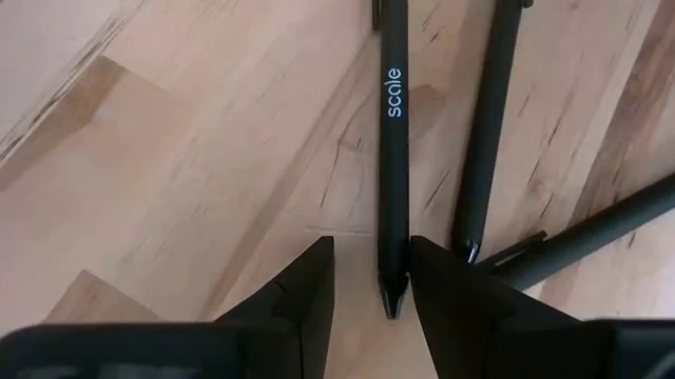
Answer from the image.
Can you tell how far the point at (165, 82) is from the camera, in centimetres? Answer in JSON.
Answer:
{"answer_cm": 12.0}
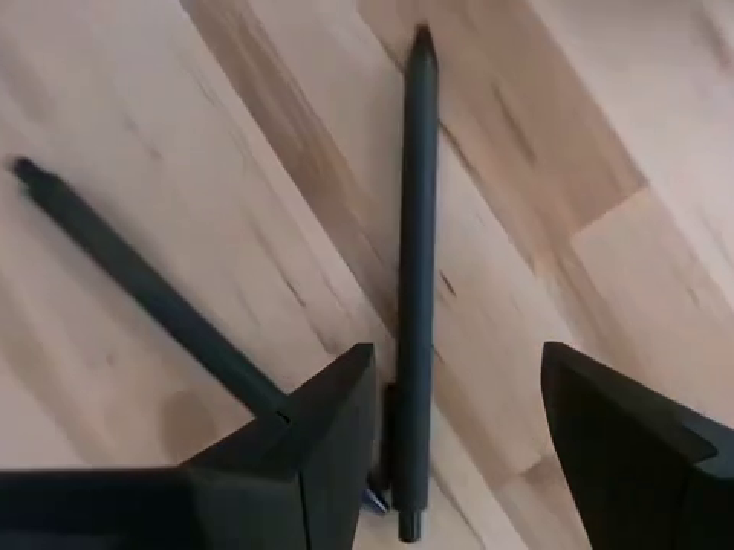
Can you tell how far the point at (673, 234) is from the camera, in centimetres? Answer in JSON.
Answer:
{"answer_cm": 13.6}
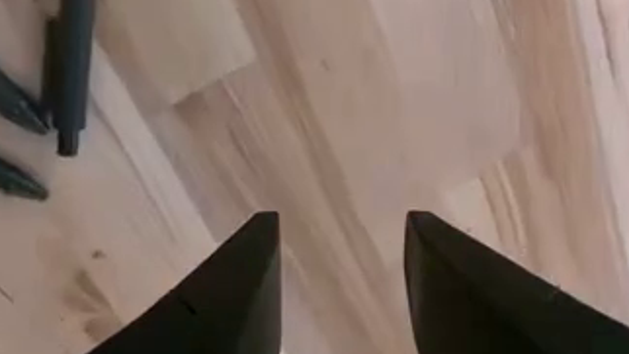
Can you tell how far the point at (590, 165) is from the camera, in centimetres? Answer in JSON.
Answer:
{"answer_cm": 29.5}
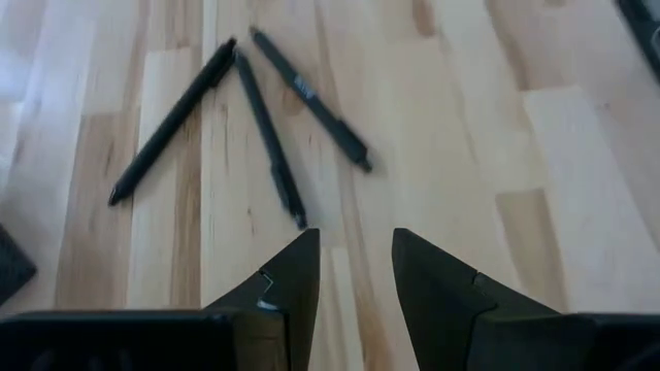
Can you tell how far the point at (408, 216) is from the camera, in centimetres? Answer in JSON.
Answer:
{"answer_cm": 20.7}
